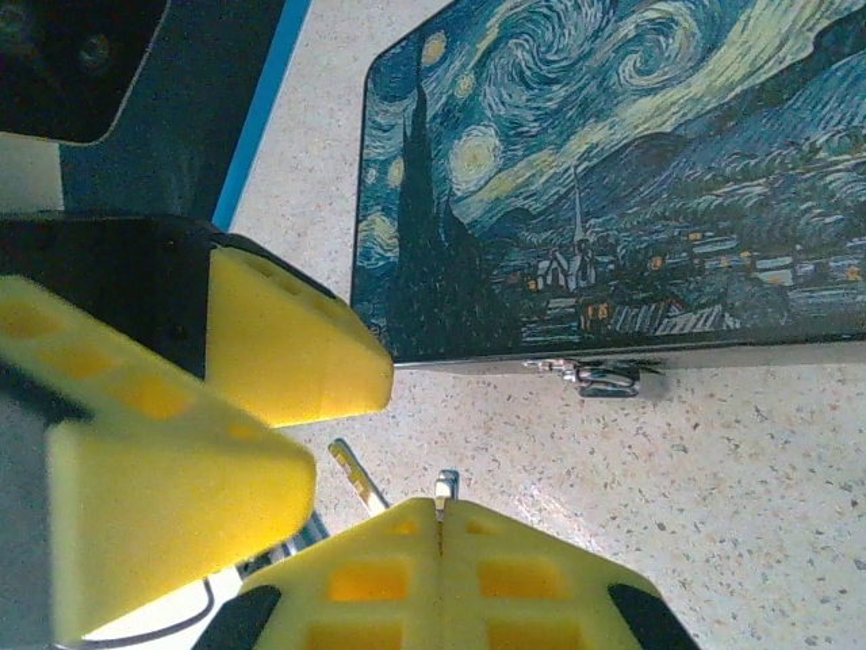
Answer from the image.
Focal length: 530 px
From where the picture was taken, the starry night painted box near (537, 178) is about 0.206 m away.
